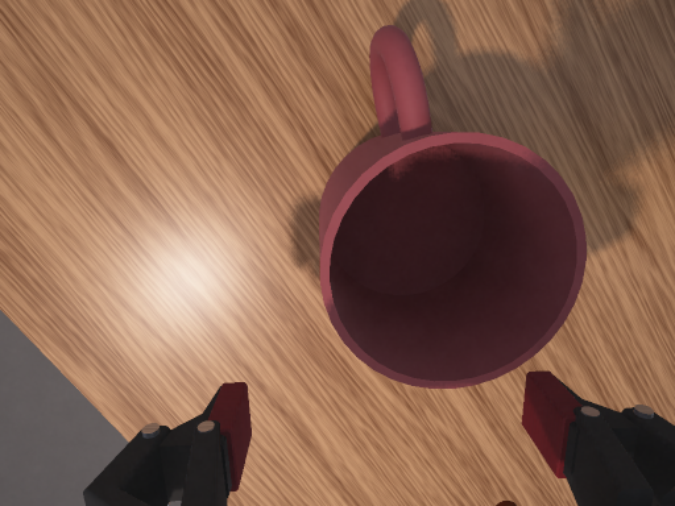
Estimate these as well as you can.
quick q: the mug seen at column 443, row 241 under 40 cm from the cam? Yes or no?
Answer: yes
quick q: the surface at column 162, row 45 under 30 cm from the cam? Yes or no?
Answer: yes
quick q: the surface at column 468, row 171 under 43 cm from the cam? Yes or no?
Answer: yes
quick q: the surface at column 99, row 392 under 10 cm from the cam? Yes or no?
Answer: no
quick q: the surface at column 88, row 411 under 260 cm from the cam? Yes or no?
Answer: yes
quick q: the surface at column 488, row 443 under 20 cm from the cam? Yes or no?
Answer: no
